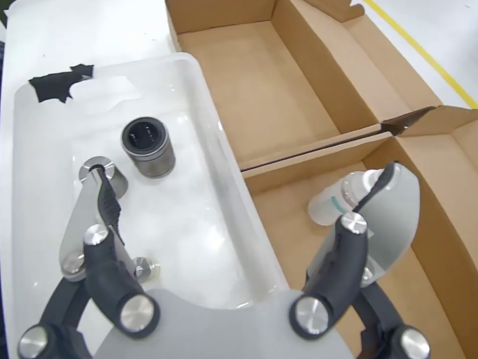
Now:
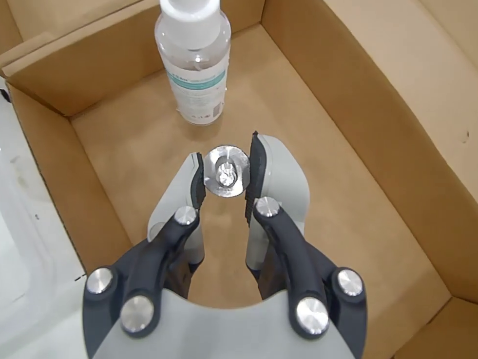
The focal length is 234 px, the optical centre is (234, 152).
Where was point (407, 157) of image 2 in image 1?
[461, 280]
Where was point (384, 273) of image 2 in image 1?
out of view
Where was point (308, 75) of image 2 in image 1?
hidden
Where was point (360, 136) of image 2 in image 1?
[428, 257]
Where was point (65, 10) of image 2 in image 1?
[237, 123]
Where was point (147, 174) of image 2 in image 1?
[283, 251]
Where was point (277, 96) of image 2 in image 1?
hidden
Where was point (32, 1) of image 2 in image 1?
hidden
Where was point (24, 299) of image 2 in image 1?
hidden
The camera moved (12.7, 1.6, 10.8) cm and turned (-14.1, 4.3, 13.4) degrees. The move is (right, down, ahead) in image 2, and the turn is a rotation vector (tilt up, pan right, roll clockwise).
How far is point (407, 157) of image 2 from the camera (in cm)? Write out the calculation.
In image 1: (461, 280)
Lens distortion: too large to triangulate
Depth ≈ 16.7 cm
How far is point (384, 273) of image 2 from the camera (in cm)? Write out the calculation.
In image 1: out of view, so can't triangulate
Depth ≈ 18.6 cm
